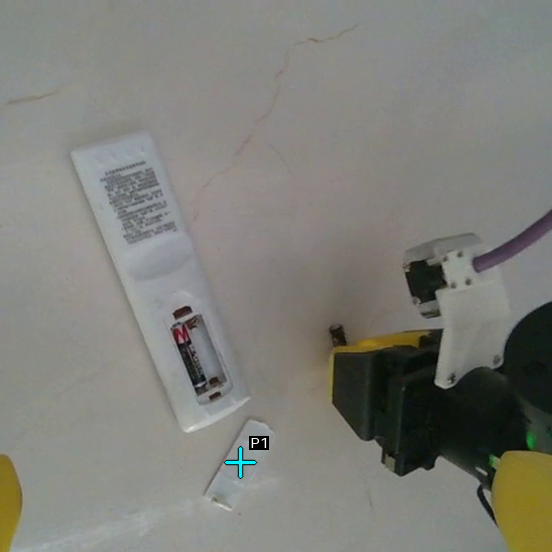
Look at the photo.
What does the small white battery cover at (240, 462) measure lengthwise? 62 mm.
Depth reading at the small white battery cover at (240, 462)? 329 mm.
